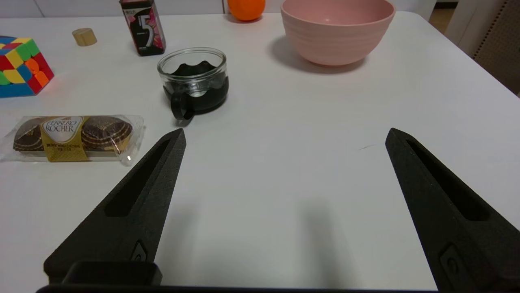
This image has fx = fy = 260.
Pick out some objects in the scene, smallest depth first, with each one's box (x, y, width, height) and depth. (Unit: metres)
1. chocolate candy package: [0, 115, 144, 50]; 0.247 m
2. glass cup: [157, 47, 72, 73]; 0.276 m
3. pink bowl: [281, 0, 115, 66]; 0.312 m
4. colorful rubik's cube: [0, 36, 54, 62]; 0.335 m
5. small wooden cylinder: [72, 28, 25, 18]; 0.462 m

